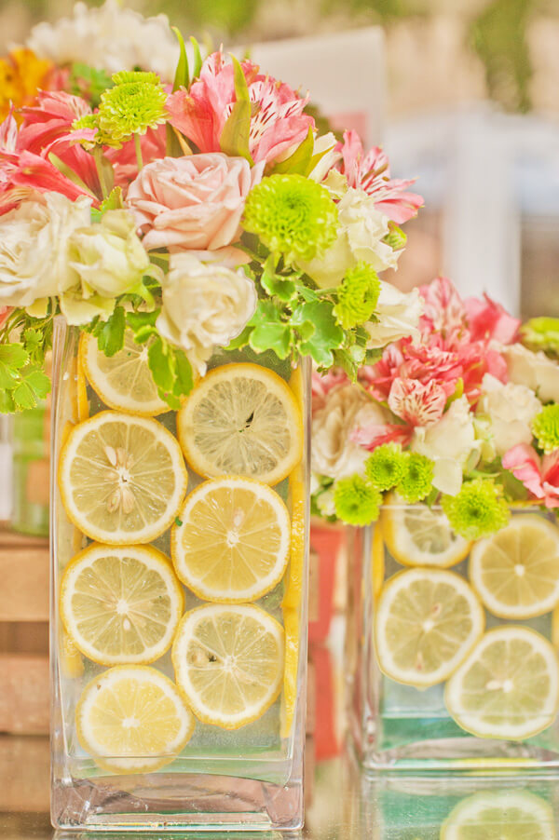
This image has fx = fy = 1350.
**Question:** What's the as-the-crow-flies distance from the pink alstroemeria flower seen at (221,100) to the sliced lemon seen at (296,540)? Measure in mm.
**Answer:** Around 190 millimetres

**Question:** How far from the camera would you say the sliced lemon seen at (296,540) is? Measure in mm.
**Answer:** Around 585 millimetres

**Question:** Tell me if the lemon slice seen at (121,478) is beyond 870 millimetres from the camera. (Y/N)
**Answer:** N

